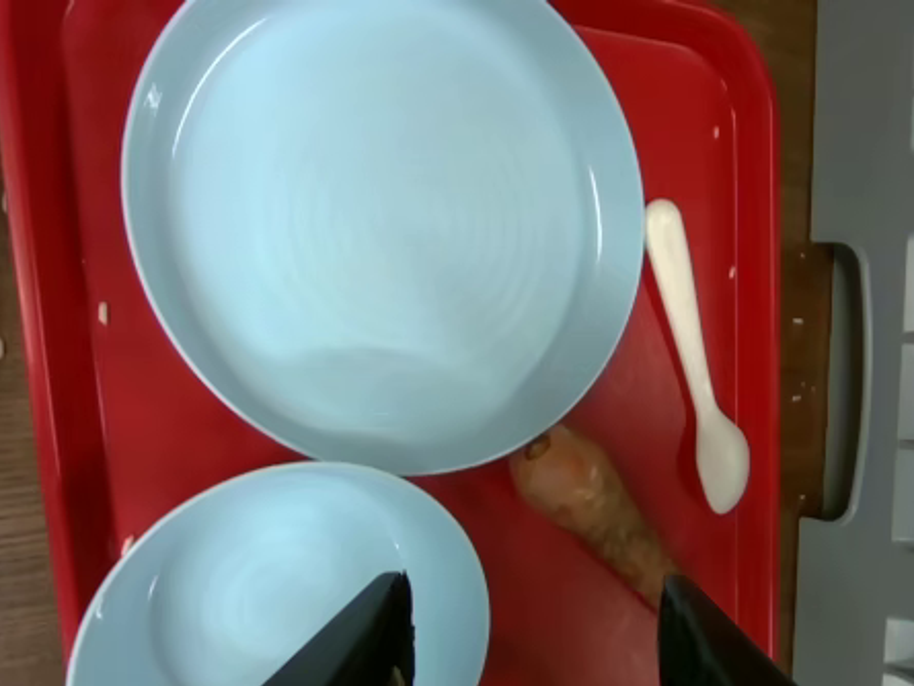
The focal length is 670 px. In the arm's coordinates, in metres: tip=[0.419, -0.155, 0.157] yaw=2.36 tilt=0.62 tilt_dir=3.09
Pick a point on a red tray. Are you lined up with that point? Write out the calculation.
Red tray: pixel (37, 309)
Going straight down, the gripper lands at: (330, 447)
Error right in the image ≈ -0.081 m
Error up in the image ≈ 0.045 m
Image right, in the arm's axes = (cos(yaw), sin(yaw)) = (cos(2.36), sin(2.36)) = (-0.710, 0.704)
Image up, in the arm's axes = (-sin(yaw), cos(yaw)) = (-0.704, -0.710)
Move = error right × image right + error up × image up = -0.081 × (-0.710, 0.704) + 0.045 × (-0.704, -0.710) = (0.026, -0.089) m
New position = tip + move = (0.419, -0.155) + (0.026, -0.089) = (0.445, -0.244) m
Length of the move = √(0.026² + (-0.089)²) = 0.093 m
Lined up (within 0.02 m)? 0.093 ≥ 0.02, so no
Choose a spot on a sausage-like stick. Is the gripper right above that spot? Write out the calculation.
Sausage-like stick: pixel (592, 504)
Going straight down, the gripper lands at: (330, 447)
Error right in the image ≈ 0.096 m
Error up in the image ≈ -0.026 m
Image right, in the arm's axes = (cos(yaw), sin(yaw)) = (cos(2.36), sin(2.36)) = (-0.710, 0.704)
Image up, in the arm's axes = (-sin(yaw), cos(yaw)) = (-0.704, -0.710)
Move = error right × image right + error up × image up = 0.096 × (-0.710, 0.704) + (-0.026) × (-0.704, -0.710) = (-0.050, 0.086) m
New position = tip + move = (0.419, -0.155) + (-0.050, 0.086) = (0.369, -0.069) m
Length of the move = √((-0.050)² + 0.086²) = 0.099 m
Lined up (within 0.02 m)? 0.099 ≥ 0.02, so no
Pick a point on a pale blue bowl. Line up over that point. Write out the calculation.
Pale blue bowl: pixel (233, 615)
Going straight down, the gripper lands at: (330, 447)
Error right in the image ≈ -0.030 m
Error up in the image ≈ -0.059 m
Image right, in the arm's axes = (cos(yaw), sin(yaw)) = (cos(2.36), sin(2.36)) = (-0.710, 0.704)
Image up, in the arm's axes = (-sin(yaw), cos(yaw)) = (-0.704, -0.710)
Move = error right × image right + error up × image up = -0.030 × (-0.710, 0.704) + (-0.059) × (-0.704, -0.710) = (0.063, 0.021) m
New position = tip + move = (0.419, -0.155) + (0.063, 0.021) = (0.482, -0.134) m
Length of the move = √(0.063² + 0.021²) = 0.066 m
Lined up before moving (within 0.02 m)? 0.066 ≥ 0.02, so no
